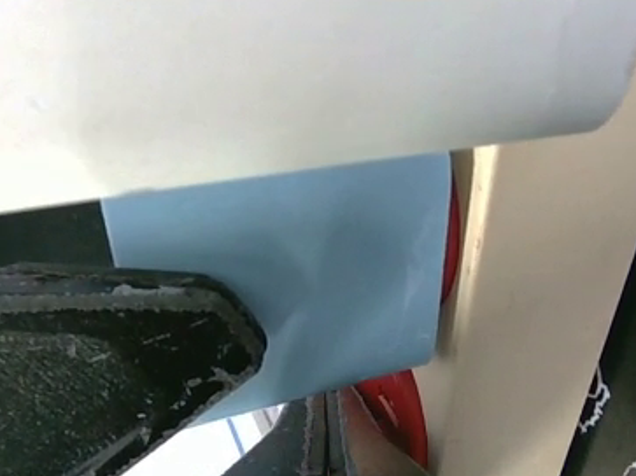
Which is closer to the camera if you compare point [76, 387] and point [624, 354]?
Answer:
point [76, 387]
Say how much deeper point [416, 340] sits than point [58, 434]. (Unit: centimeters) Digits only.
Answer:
2.3
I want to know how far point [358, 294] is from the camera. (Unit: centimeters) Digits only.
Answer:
9.0
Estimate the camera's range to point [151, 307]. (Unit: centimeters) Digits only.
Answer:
7.3
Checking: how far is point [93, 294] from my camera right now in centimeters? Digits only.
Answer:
7.2
